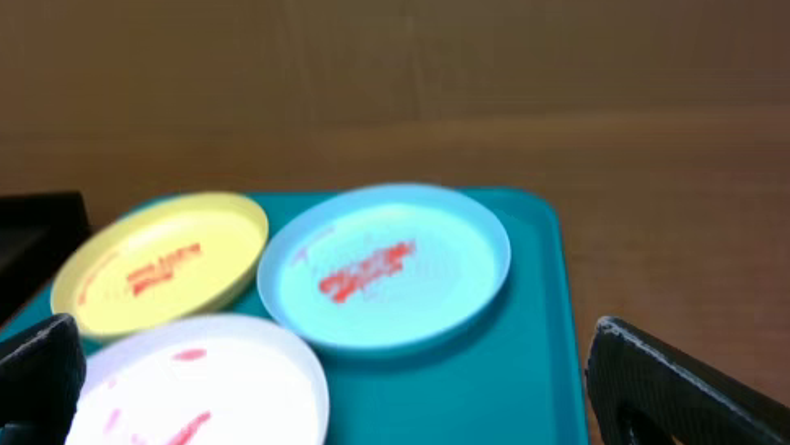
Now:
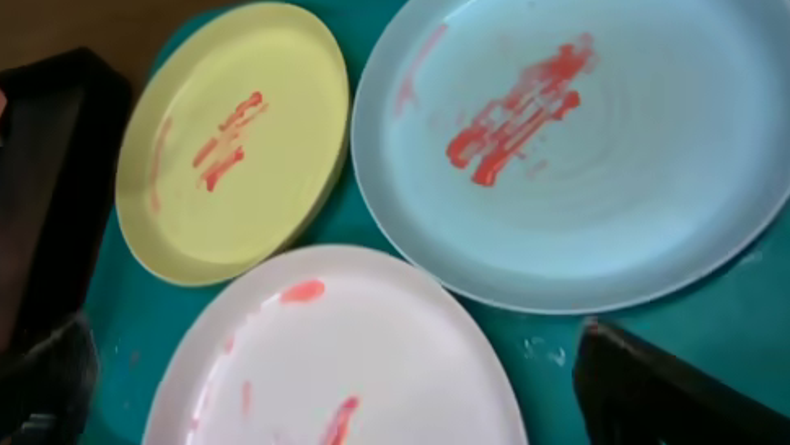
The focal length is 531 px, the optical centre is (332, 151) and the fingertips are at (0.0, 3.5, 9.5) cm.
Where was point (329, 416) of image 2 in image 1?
[183, 425]
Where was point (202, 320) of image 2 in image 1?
[101, 354]
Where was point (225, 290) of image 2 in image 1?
[128, 338]
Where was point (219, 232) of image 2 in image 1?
[131, 319]
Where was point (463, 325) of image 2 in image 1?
[309, 367]
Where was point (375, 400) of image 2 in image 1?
[225, 413]
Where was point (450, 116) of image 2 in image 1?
[325, 268]
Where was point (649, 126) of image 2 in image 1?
[436, 281]
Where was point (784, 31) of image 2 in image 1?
[501, 248]
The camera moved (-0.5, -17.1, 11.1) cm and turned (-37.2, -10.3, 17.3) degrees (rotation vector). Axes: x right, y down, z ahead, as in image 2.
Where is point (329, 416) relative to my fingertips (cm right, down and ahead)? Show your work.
In image 1: (183, 425)
Lens distortion: small
Corrected for the turn = (183, 425) rotated by (37.2, 10.3, -17.3) degrees = (321, 74)
Parallax in y = 74 - 416 = -342 px
Pixels from centre = 74 - 151 = -77 px
Depth = (focal length × move down - pixels from centre × move ahead) / parallax = (531 × (-17.1) - (-77) × 11.1) / (-342) = (-9080.1 - (-854.7)) / (-342) = -8225.4 / (-342) = 24.1 cm
Right of the camera = (x - centre x) × depth / focal length = (329 - 332) × 24.1 / 531 = -0.1 cm
Down from the camera = (y - centre y) × depth / focal length = (416 - 151) × 24.1 / 531 = 12.0 cm
From the fingertips = (right, down, depth) - fingertips = (-0.1, 12.0, 24.1) - (0.0, 3.5, 9.5) = (-0.1, 8.5, 14.6) cm
Would the fingertips close on that exact spot? no
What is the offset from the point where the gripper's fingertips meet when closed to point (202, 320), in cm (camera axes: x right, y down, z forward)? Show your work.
In image 1: (101, 354)
Lens distortion: small
Corrected for the turn = (101, 354) rotated by (37.2, 10.3, -17.3) degrees = (230, 39)
Parallax in y = 39 - 320 = -281 px
Pixels from centre = 39 - 151 = -112 px
Depth = (focal length × move down - pixels from centre × move ahead) / parallax = (531 × (-17.1) - (-112) × 11.1) / (-281) = (-9080.1 - (-1243.2)) / (-281) = -7836.9 / (-281) = 27.9 cm
Right of the camera = (x - centre x) × depth / focal length = (202 - 332) × 27.9 / 531 = -6.8 cm
Down from the camera = (y - centre y) × depth / focal length = (320 - 151) × 27.9 / 531 = 8.9 cm
From the fingertips = (right, down, depth) - fingertips = (-6.8, 8.9, 27.9) - (0.0, 3.5, 9.5) = (-6.8, 5.4, 18.4) cm
Would the fingertips close on that exact spot? no
